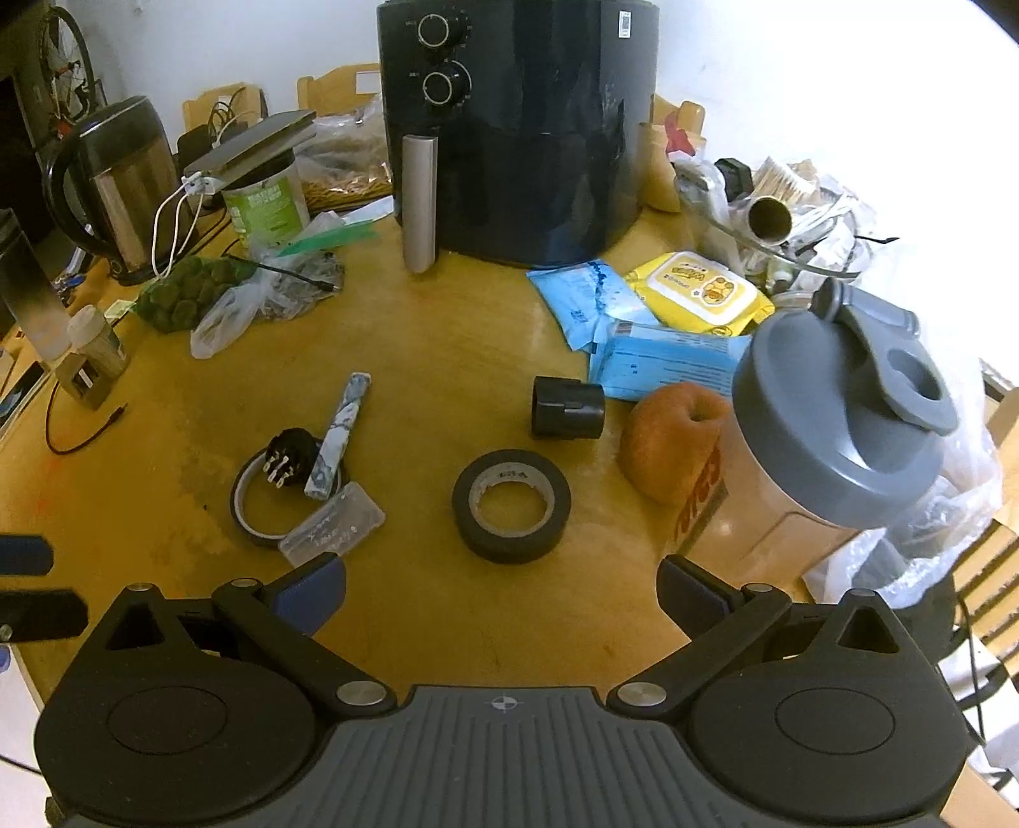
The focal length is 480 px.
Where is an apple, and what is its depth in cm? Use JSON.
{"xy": [669, 440], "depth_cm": 26.7}
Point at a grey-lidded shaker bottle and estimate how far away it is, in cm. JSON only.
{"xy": [822, 446], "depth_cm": 12.1}
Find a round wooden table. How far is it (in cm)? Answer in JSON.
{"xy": [446, 357], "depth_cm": 38.7}
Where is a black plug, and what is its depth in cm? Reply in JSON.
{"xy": [290, 457], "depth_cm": 30.4}
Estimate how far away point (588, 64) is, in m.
0.291
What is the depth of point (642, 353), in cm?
33.9
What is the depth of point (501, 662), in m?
0.249
